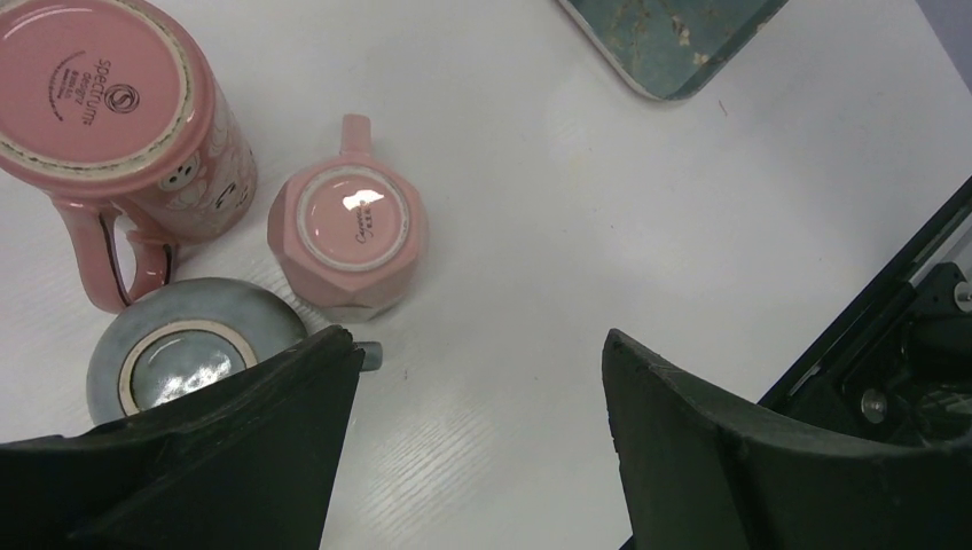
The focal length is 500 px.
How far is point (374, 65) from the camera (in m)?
0.339
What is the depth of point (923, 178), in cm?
48.9
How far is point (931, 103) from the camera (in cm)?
50.5
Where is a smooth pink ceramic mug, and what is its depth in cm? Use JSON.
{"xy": [123, 138], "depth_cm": 19.0}
